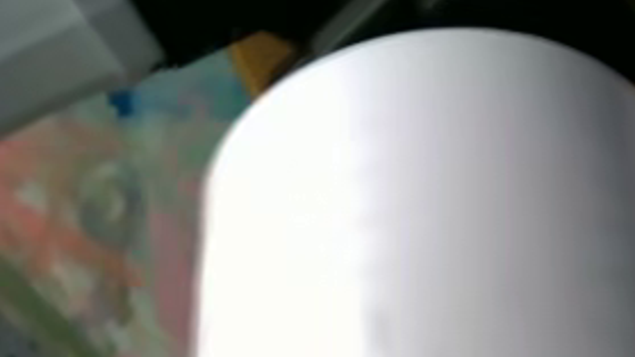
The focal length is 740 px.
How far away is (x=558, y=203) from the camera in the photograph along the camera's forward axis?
0.074m

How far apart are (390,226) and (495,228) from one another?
1.0cm

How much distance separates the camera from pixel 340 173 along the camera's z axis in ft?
0.259

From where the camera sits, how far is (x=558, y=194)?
0.247ft

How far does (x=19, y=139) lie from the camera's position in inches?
42.75

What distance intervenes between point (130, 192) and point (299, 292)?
1054mm

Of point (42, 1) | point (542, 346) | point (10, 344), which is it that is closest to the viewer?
point (542, 346)

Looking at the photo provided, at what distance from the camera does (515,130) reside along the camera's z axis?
0.078 m

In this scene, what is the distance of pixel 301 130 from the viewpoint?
3.34 inches

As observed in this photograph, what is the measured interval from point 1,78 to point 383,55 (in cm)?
20.7

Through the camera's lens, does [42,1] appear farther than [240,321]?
Yes

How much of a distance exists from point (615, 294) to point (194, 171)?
1.021 m

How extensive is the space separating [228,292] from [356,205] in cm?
1.8

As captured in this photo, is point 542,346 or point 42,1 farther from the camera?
point 42,1

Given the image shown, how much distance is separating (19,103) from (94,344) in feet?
3.400

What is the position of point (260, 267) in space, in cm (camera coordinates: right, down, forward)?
(-0.6, 0.9, 7.9)

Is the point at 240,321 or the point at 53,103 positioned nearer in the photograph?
the point at 240,321

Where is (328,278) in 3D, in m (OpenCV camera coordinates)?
(0.001, 0.010, 0.073)

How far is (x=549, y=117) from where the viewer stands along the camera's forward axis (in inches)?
3.17

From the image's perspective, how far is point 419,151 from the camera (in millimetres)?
77

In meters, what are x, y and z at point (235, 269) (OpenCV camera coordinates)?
(-0.009, 0.010, 0.082)

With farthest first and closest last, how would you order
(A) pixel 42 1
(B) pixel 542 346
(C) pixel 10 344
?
(C) pixel 10 344 > (A) pixel 42 1 > (B) pixel 542 346

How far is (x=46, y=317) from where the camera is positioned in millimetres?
1219
